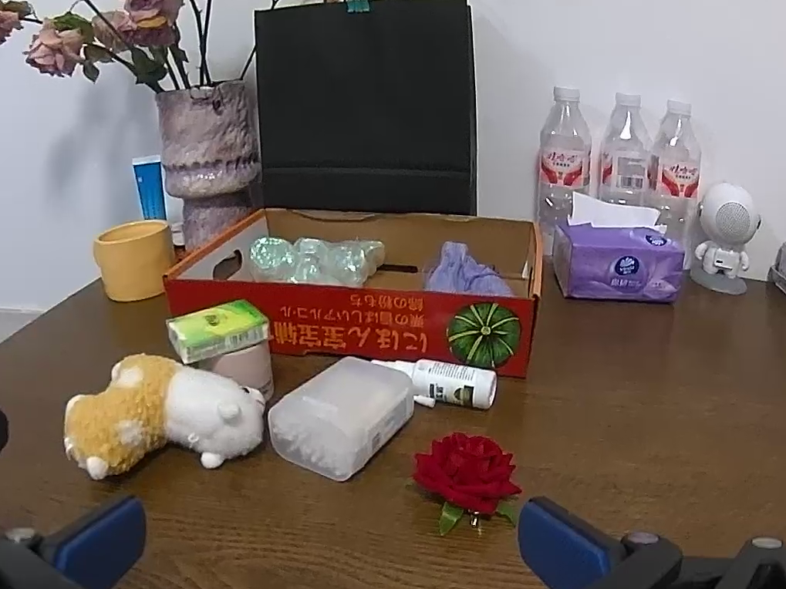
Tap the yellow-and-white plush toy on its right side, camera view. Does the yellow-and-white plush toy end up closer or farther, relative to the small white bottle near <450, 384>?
farther

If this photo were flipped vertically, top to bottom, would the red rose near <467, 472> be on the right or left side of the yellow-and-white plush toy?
right

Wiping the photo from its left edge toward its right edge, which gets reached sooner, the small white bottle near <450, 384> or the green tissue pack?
the green tissue pack

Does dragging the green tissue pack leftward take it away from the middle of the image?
yes

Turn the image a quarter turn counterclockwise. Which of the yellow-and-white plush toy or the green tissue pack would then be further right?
the yellow-and-white plush toy

